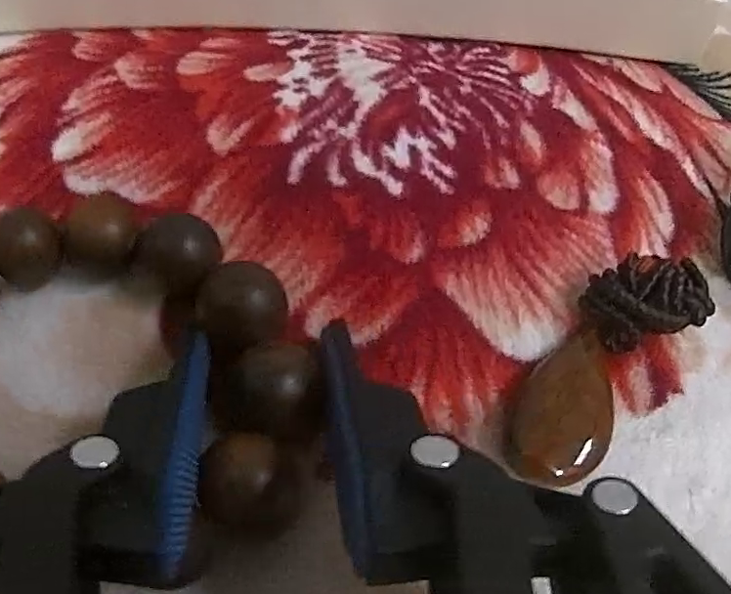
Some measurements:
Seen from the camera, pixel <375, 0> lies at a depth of 0.18 m.
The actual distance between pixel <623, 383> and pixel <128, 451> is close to 0.11 m.
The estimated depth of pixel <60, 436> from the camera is 0.11 m.
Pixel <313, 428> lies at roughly 0.11 m from the camera.
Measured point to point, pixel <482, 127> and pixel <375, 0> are 0.06 m apart.
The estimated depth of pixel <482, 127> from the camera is 0.18 m.
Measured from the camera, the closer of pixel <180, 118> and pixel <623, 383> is pixel <623, 383>.
